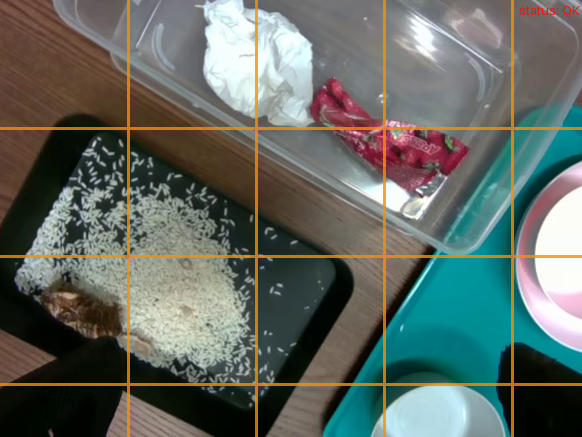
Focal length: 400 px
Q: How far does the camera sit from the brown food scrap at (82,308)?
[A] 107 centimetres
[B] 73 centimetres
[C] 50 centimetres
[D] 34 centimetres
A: [D] 34 centimetres
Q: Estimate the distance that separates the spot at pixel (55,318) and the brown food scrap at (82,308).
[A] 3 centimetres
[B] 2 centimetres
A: [A] 3 centimetres
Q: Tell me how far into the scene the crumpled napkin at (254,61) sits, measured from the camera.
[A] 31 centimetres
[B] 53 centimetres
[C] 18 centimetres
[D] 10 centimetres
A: [A] 31 centimetres
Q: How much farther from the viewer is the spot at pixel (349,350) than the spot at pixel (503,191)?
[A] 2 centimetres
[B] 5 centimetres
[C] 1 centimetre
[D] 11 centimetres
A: [D] 11 centimetres
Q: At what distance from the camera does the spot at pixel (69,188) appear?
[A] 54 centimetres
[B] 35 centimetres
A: [B] 35 centimetres
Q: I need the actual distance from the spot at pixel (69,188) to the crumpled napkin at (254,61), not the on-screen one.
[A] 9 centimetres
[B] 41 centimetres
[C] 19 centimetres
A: [C] 19 centimetres
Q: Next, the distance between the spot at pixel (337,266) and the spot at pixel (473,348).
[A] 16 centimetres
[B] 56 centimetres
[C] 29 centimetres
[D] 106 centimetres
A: [A] 16 centimetres
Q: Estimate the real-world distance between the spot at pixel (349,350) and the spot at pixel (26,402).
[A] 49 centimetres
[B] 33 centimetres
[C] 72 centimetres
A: [B] 33 centimetres
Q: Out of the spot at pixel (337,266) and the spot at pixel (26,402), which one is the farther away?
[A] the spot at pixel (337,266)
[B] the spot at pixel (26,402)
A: [A] the spot at pixel (337,266)
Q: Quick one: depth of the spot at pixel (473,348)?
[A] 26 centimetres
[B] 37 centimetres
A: [B] 37 centimetres
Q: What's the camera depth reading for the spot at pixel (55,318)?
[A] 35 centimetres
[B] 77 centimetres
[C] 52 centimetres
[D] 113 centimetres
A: [A] 35 centimetres
